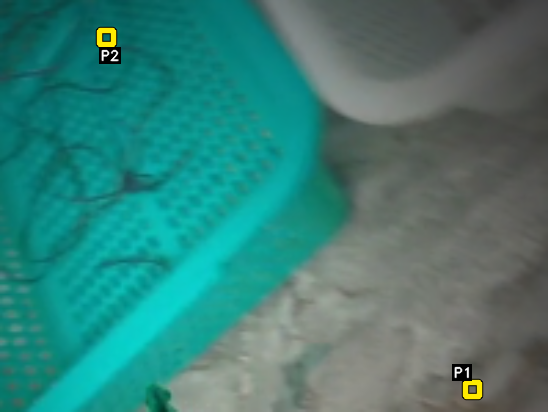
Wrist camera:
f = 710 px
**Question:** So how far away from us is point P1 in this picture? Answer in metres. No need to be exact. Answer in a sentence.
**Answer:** The range from the camera to point P1 is 0.29 m.

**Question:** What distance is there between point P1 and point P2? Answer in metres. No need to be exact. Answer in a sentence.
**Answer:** In the real scene, point P1 and point P2 are separated by 0.34 m, point to point.

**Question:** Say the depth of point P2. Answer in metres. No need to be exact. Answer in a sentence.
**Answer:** The z-distance from the camera to point P2 is 0.49 m.

